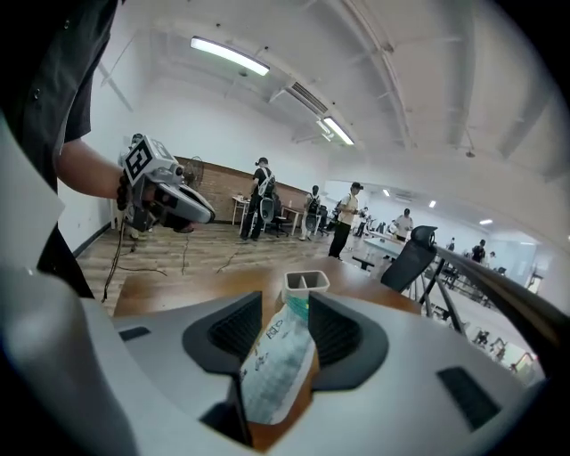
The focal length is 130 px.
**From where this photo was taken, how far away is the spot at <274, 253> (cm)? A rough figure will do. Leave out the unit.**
247

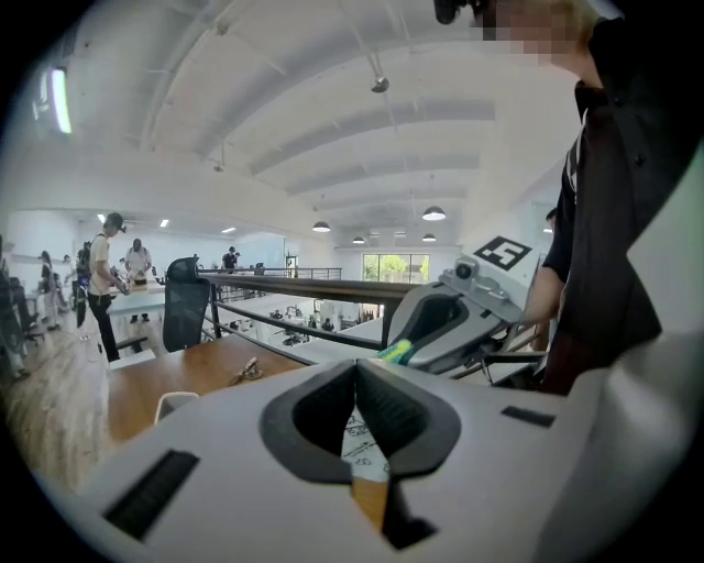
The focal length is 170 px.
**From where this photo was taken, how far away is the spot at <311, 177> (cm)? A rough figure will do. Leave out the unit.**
415

